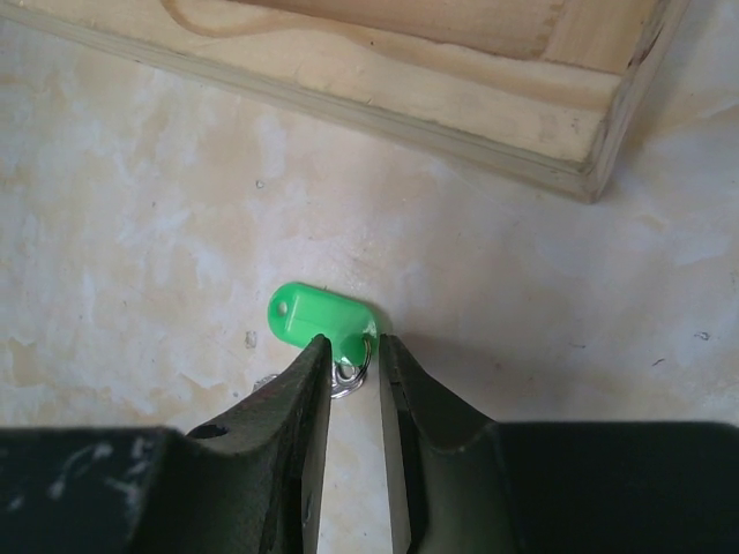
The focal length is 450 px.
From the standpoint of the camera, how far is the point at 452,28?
0.142 m

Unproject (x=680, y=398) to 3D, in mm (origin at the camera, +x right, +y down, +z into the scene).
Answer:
(80, 30, 115)

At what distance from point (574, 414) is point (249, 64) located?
12.8cm

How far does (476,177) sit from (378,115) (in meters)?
0.046

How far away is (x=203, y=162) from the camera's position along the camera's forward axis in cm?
19.3

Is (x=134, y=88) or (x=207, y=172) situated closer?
(x=207, y=172)

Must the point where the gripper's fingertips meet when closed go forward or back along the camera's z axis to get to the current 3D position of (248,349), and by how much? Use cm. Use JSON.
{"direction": "forward", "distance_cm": 3.4}

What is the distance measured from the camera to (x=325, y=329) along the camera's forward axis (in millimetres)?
159

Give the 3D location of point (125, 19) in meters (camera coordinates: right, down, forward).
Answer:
(-0.073, -0.079, 0.134)

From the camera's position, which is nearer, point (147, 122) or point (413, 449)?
point (413, 449)

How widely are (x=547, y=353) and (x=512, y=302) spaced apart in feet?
0.058

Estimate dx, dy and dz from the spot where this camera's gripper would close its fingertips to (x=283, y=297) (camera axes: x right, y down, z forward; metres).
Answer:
(-0.029, -0.014, 0.022)

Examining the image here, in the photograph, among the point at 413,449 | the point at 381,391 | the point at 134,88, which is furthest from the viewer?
the point at 134,88

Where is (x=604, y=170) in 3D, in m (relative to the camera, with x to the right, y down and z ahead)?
(0.052, -0.024, 0.099)

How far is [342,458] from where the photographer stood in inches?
6.43

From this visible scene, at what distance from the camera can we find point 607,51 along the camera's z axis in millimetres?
76

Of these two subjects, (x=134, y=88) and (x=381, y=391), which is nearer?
(x=381, y=391)

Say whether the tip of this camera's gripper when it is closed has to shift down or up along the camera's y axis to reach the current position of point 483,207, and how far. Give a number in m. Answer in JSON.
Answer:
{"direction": "up", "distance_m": 0.043}

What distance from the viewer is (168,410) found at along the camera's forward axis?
207 millimetres

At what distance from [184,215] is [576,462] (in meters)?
0.197

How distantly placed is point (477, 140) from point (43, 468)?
85 millimetres

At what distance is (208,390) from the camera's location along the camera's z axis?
0.638ft

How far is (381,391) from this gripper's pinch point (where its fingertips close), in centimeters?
1.8

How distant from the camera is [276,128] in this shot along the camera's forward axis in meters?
0.174

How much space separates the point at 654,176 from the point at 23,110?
31.9 centimetres

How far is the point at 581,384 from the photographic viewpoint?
0.126 m

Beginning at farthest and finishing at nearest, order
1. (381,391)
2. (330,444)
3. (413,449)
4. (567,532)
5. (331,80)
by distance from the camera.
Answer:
(330,444)
(381,391)
(331,80)
(413,449)
(567,532)
